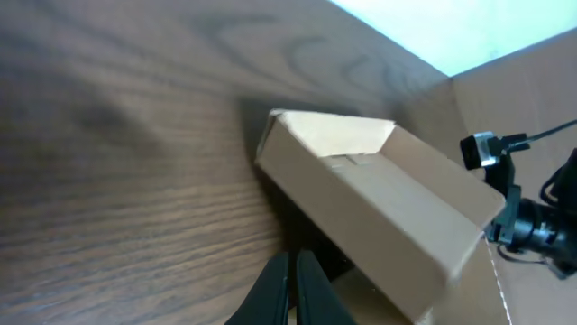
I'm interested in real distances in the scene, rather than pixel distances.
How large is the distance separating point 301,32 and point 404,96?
29.4 centimetres

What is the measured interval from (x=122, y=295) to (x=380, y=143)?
0.287 m

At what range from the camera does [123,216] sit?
0.151 m

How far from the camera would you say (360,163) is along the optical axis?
0.994 ft

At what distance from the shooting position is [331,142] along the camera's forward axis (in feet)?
0.887

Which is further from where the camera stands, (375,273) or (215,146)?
(215,146)

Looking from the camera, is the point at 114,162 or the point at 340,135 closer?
the point at 114,162

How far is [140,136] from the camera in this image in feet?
0.549

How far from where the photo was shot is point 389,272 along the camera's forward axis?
0.166 meters

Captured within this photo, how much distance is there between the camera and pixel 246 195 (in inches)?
8.39

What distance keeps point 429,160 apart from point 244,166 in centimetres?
21.2

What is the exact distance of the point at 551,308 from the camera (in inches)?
27.82

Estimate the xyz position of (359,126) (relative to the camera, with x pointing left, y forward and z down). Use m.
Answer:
(-0.068, 0.289, -0.036)

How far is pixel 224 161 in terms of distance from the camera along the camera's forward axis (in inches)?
8.15

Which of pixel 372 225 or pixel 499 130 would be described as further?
pixel 499 130

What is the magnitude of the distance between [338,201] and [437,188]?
0.186 metres

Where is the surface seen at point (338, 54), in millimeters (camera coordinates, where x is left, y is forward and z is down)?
(-63, 382, -141)

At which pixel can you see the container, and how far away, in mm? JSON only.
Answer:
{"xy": [388, 217], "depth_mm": 166}
